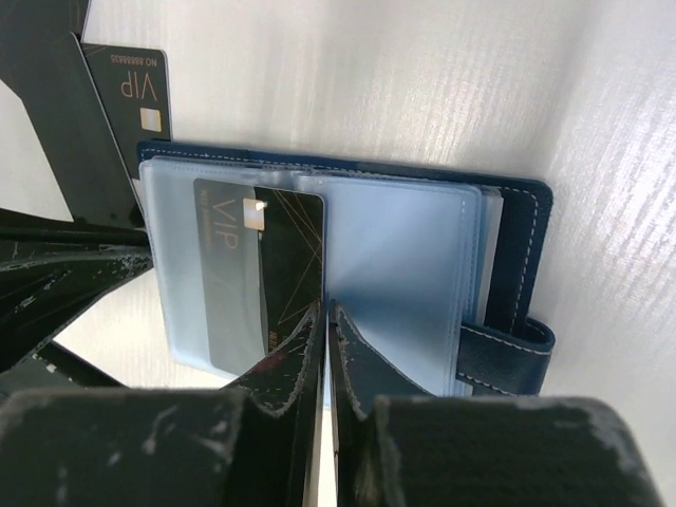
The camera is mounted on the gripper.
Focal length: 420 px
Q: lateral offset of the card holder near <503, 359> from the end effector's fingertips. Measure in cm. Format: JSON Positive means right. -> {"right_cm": 5.3}
